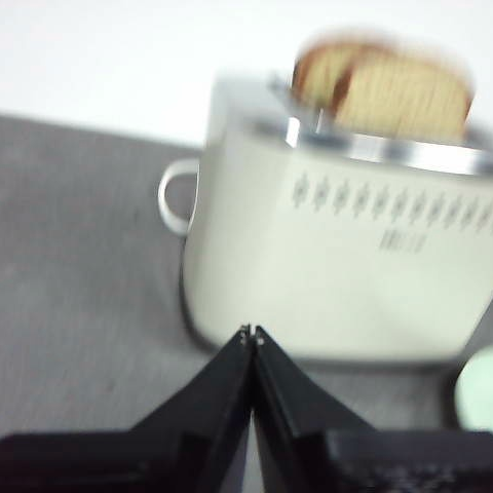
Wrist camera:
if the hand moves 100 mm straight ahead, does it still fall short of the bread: yes
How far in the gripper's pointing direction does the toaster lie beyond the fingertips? ~177 mm
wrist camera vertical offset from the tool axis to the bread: up 58 mm
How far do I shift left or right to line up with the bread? right 99 mm
